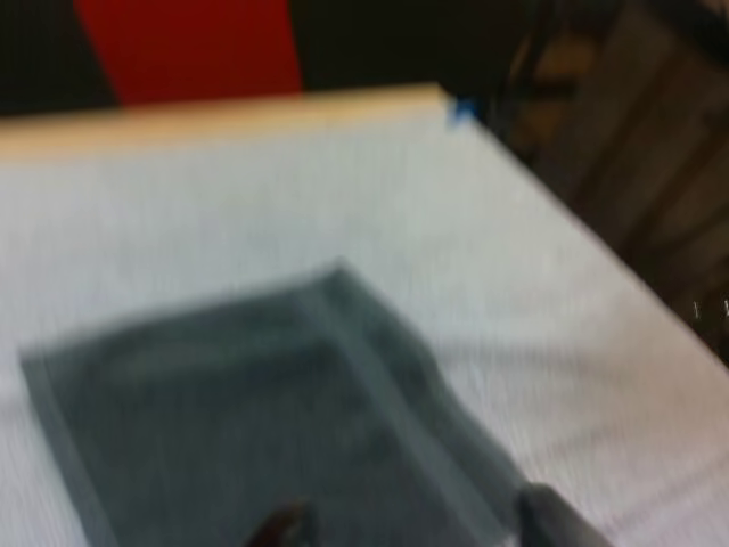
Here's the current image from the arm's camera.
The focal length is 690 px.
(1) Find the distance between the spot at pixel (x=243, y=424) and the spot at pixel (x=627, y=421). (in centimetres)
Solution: 28.8 cm
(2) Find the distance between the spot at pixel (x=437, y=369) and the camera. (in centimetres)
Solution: 51.5 cm
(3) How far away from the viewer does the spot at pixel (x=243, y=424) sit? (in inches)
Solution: 17.6 in
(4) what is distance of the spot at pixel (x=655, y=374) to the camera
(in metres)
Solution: 0.569 m
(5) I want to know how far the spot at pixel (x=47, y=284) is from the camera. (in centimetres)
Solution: 47.5 cm
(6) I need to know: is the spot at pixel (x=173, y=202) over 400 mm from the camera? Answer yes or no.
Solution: yes
